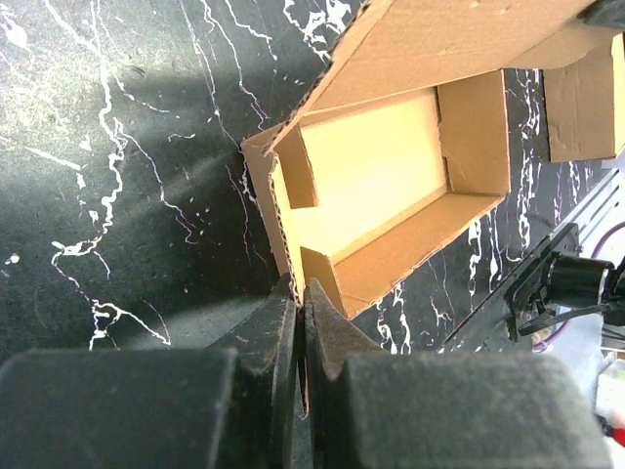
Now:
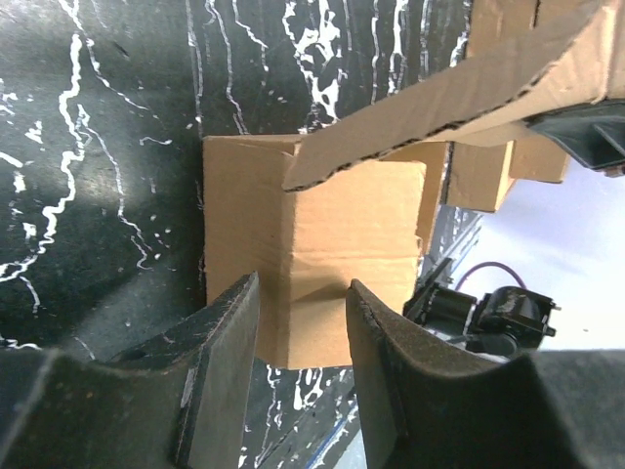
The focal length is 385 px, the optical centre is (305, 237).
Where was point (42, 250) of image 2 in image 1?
[105, 231]
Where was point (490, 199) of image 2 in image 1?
[607, 143]
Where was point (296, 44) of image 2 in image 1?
[303, 29]
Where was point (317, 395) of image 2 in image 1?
hidden
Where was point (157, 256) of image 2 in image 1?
[201, 232]
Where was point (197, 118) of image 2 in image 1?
[216, 112]
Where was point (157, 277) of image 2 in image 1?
[205, 250]
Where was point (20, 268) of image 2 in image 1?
[91, 245]
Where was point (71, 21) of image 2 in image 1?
[97, 57]
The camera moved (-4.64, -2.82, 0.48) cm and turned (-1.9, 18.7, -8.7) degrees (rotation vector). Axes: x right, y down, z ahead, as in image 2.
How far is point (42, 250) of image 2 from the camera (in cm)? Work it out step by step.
Match in image 1: (105, 231)
Lens distortion: small
Without the rotation = (105, 231) rotated by (1.9, -18.7, 8.7) degrees = (-90, 165)
Disparity in x = -90 - 42 = -132 px
Pixels from centre = -90 - 305 = -395 px
Depth = (focal length * move right - pixels from centre * move ahead) / disparity = (385 * (-4.64) - (-395) * 0.48) / (-132) = (-1786.4 - (-189.6)) / (-132) = -1596.8 / (-132) = 12.1 cm
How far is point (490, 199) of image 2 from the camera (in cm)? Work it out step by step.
Match in image 1: (607, 143)
Lens distortion: small
Without the rotation = (607, 143) rotated by (1.9, -18.7, 8.7) degrees = (451, 177)
Disparity in x = 451 - 490 = -39 px
Pixels from centre = 451 - 305 = 146 px
Depth = (focal length * move right - pixels from centre * move ahead) / disparity = (385 * (-4.64) - 146 * 0.48) / (-39) = (-1786.4 - 70.08) / (-39) = -1856.48 / (-39) = 47.6 cm
